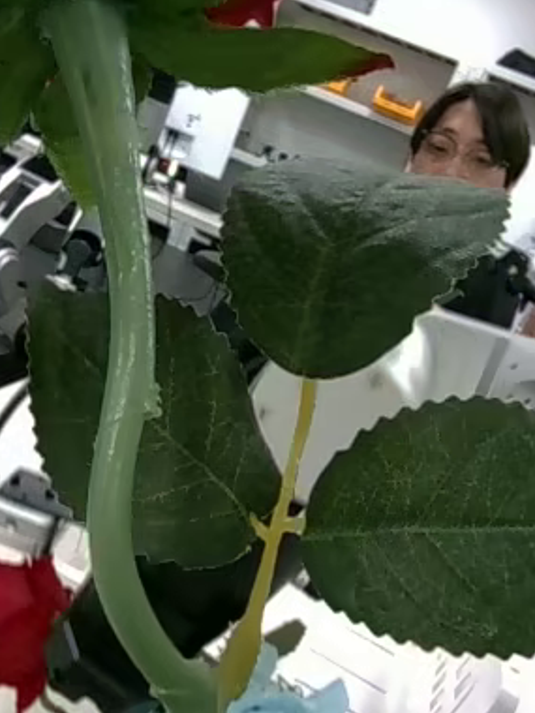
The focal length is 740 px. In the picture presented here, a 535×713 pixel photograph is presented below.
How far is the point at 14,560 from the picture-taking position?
580mm

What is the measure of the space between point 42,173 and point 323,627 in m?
1.777

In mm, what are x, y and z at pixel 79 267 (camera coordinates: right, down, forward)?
(-489, -230, 1912)

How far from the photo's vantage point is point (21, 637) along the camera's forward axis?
35.1 centimetres

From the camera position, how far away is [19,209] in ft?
6.478

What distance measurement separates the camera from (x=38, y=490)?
361mm

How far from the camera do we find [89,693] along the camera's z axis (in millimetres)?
337

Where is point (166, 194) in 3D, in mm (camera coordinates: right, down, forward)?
(-417, -658, 3056)

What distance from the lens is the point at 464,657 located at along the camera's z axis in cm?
60.8

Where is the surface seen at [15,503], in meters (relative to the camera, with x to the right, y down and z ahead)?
(-0.126, 0.074, 0.354)

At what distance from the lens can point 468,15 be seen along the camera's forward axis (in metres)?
5.253

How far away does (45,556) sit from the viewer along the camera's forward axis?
0.368 meters

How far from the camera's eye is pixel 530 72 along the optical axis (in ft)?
17.220
